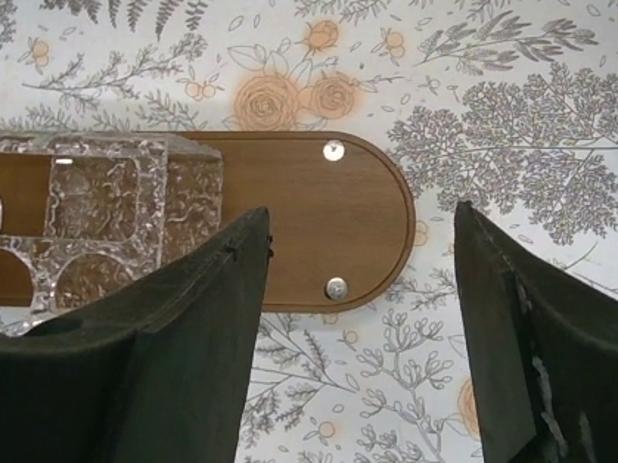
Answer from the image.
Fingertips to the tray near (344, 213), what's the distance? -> 6.8 inches
